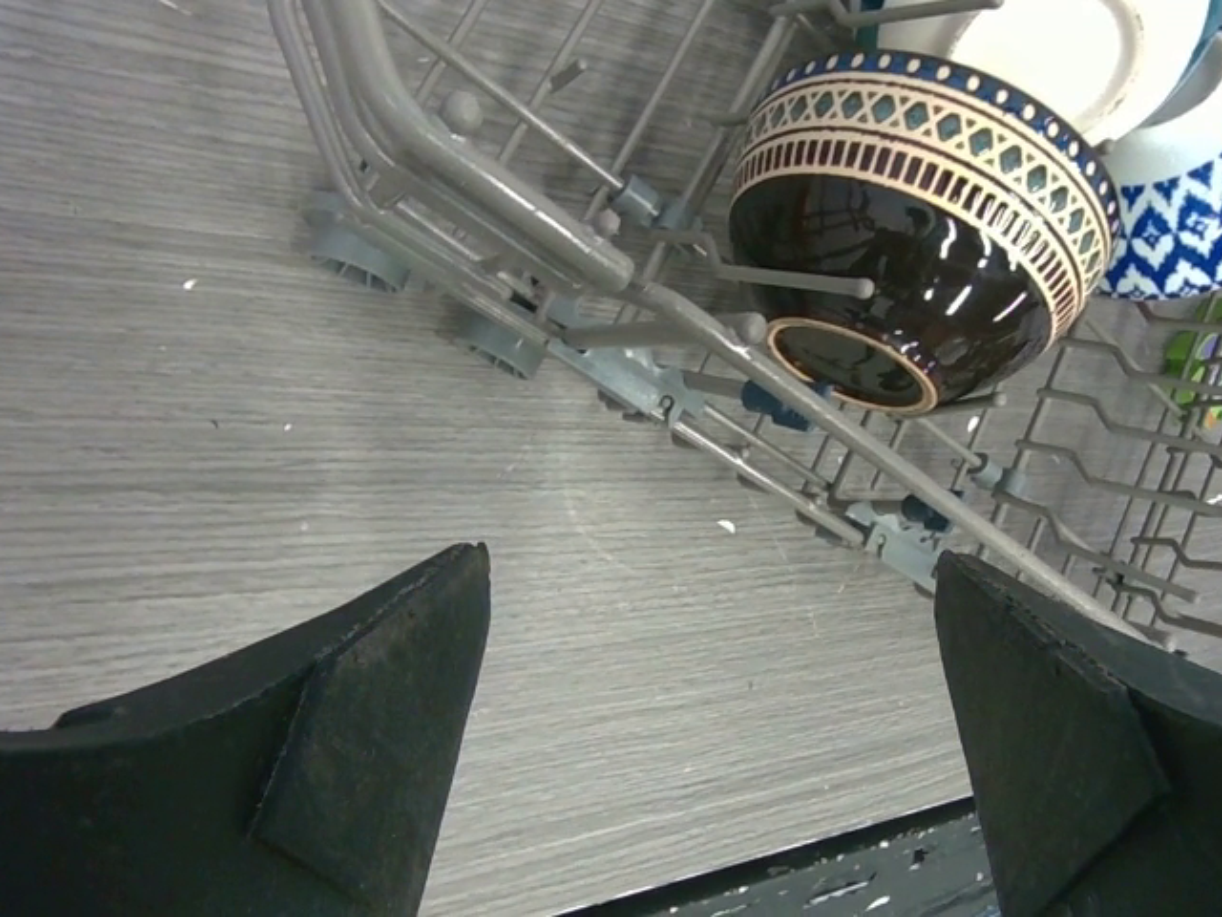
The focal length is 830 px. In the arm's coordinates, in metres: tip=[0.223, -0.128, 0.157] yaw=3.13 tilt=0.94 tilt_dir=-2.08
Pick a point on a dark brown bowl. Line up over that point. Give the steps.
Dark brown bowl: at (923, 186)
Going straight down, the gripper lands at: (473, 486)
Error right in the picture ≈ 0.067 m
Error up in the picture ≈ 0.079 m
Picture right, in the arm's axes = (cos(yaw), sin(yaw)) = (cos(3.13), sin(3.13)) = (-1.000, 0.012)
Picture up, in the arm's axes = (-sin(yaw), cos(yaw)) = (-0.012, -1.000)
Move = error right · picture right + error up · picture up = 0.067 · (-1.000, 0.012) + 0.079 · (-0.012, -1.000) = (-0.068, -0.078) m
New position = tip + move = (0.223, -0.128) + (-0.068, -0.078) = (0.155, -0.206) m
Length of the move = √((-0.068)² + (-0.078)²) = 0.103 m
Lined up to begin with (within 0.02 m)? 0.103 ≥ 0.02, so no
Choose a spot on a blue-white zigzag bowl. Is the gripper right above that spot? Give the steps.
Blue-white zigzag bowl: at (1215, 172)
Going straight down, the gripper lands at: (473, 486)
Error right in the picture ≈ 0.227 m
Error up in the picture ≈ 0.107 m
Picture right, in the arm's axes = (cos(yaw), sin(yaw)) = (cos(3.13), sin(3.13)) = (-1.000, 0.012)
Picture up, in the arm's axes = (-sin(yaw), cos(yaw)) = (-0.012, -1.000)
Move = error right · picture right + error up · picture up = 0.227 · (-1.000, 0.012) + 0.107 · (-0.012, -1.000) = (-0.228, -0.104) m
New position = tip + move = (0.223, -0.128) + (-0.228, -0.104) = (-0.005, -0.232) m
Length of the move = √((-0.228)² + (-0.104)²) = 0.251 m
Lined up (within 0.02 m)? 0.251 ≥ 0.02, so no
